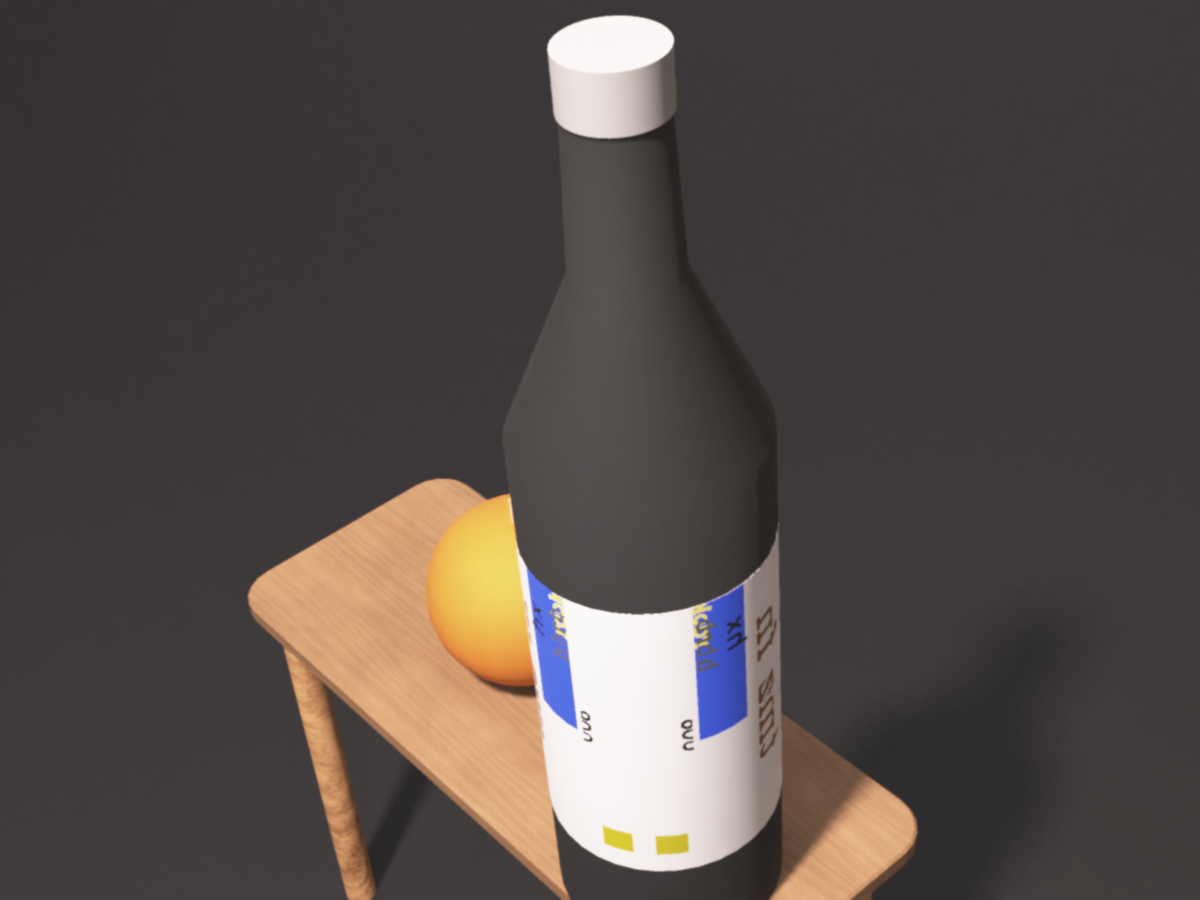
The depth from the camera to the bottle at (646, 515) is 47 cm.
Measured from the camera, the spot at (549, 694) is 54 cm away.
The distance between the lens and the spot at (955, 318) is 116 cm.
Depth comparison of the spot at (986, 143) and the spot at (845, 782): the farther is the spot at (986, 143).
